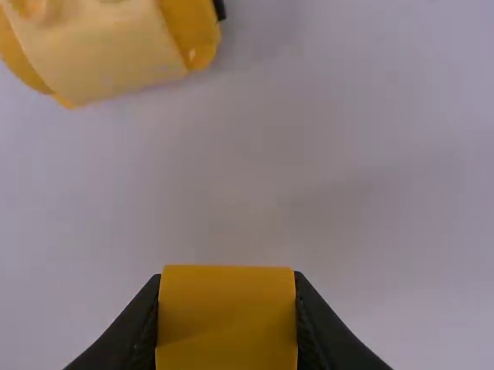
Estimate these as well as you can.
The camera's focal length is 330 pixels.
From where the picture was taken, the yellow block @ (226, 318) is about 7.7cm away.
